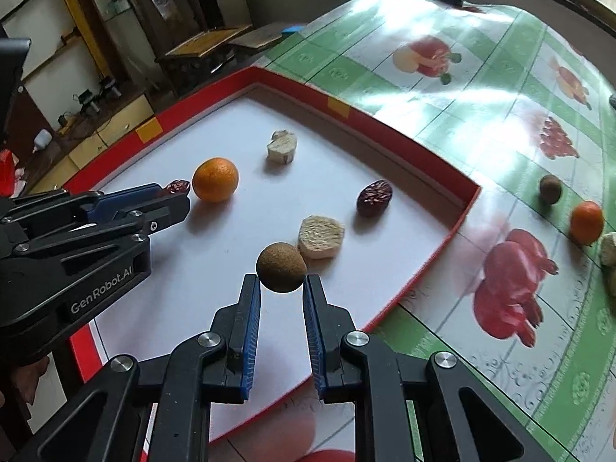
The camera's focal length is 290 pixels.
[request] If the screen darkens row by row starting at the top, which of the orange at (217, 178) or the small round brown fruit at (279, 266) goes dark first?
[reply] The orange
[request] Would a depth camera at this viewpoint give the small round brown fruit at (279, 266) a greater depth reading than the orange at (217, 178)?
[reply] No
